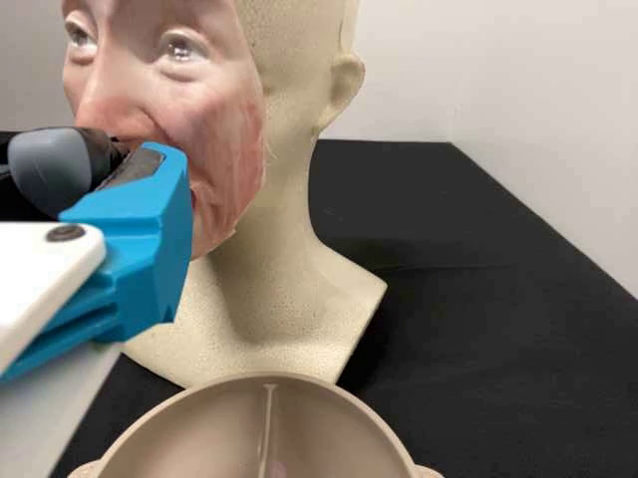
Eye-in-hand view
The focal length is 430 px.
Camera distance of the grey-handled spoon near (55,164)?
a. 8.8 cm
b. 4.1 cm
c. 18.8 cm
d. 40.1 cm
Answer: a
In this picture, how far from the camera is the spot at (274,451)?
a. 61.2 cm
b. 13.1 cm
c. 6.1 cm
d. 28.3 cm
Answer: d
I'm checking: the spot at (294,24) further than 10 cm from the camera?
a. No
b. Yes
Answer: b
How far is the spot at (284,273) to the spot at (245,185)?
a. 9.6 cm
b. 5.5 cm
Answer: a
